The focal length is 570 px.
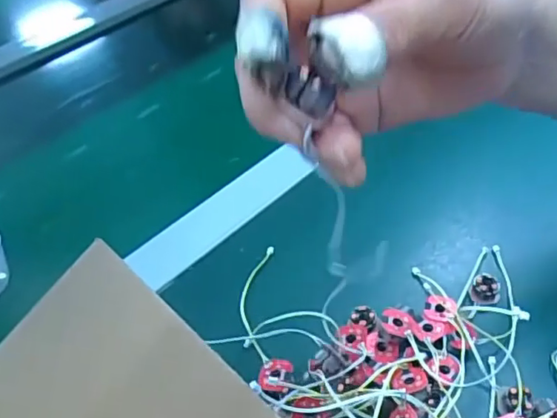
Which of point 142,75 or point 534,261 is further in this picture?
point 142,75

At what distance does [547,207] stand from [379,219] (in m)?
0.120

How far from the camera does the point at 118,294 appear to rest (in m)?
0.290

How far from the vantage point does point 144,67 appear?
59.0 cm

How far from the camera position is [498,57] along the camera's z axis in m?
0.210

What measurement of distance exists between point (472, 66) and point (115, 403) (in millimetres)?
208

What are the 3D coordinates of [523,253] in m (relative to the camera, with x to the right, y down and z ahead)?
(0.183, 0.034, 0.412)

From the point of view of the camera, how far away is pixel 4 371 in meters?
0.290

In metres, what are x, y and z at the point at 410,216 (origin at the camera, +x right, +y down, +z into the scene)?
(0.098, 0.006, 0.414)

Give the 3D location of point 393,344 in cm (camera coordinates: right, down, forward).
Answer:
(6.9, 8.2, 33.3)

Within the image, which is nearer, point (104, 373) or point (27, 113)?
point (104, 373)

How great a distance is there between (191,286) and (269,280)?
0.054m

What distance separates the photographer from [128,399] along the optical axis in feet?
0.849

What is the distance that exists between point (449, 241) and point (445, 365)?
0.403 feet

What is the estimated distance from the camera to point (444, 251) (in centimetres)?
42.2

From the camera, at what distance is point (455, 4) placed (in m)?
0.178

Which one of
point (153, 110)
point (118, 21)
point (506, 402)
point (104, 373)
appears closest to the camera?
point (104, 373)

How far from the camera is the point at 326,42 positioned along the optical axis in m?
0.164

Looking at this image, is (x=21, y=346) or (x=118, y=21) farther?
(x=118, y=21)

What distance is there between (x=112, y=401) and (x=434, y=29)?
20.6 cm

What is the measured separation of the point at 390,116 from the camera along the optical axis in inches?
8.70

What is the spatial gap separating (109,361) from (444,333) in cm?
19.2

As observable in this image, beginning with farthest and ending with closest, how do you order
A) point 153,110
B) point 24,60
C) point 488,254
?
point 24,60
point 153,110
point 488,254
